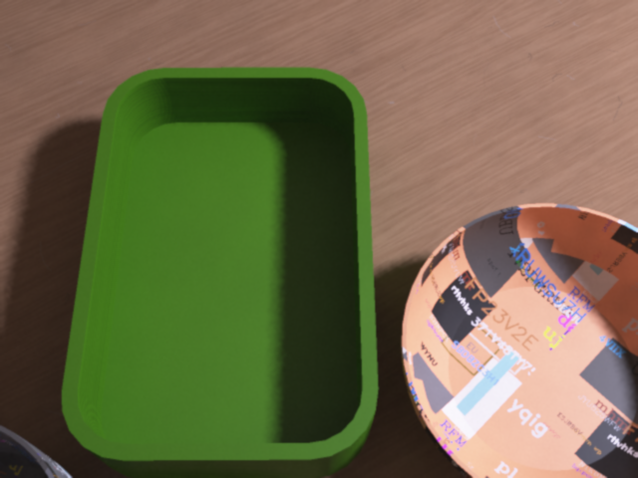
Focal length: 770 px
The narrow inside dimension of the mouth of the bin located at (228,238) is 11.4 cm.
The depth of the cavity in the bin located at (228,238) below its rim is 3.8 cm.
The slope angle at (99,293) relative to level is 90 deg.
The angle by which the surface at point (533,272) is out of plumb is 56 deg.
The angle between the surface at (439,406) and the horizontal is 40 deg.
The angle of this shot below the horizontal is 63 deg.
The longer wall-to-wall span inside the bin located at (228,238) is 17.8 cm.
